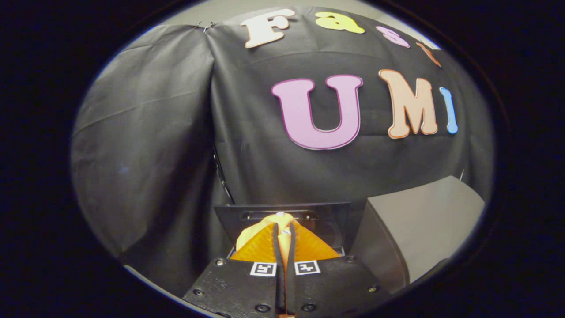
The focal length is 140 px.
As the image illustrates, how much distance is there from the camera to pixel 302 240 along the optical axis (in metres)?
0.101

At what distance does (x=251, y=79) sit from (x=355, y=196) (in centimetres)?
68.6

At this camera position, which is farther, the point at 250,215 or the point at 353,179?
the point at 353,179

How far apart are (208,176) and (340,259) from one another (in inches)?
21.93

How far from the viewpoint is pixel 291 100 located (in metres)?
0.466

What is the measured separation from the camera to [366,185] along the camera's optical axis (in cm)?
52.4

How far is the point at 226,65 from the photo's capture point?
422 millimetres

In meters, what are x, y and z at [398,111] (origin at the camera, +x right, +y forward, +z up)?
(0.417, 0.379, 0.226)

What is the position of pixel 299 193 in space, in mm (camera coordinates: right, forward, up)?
(56, 590, -136)

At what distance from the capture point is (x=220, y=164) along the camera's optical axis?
56.2cm

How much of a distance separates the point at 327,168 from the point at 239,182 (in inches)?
14.64

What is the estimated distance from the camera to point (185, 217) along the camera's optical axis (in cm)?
40.6

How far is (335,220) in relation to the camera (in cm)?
32.1

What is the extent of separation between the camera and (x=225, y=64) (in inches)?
16.56

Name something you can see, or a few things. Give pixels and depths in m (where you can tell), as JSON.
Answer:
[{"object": "grey box-shaped block", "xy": [419, 221]}, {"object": "yellow garment", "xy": [279, 219]}, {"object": "dark upright panel", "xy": [325, 217], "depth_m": 0.321}]

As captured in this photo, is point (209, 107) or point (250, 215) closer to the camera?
point (250, 215)

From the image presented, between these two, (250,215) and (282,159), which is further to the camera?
(282,159)

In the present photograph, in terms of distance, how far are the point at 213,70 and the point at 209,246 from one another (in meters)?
0.860
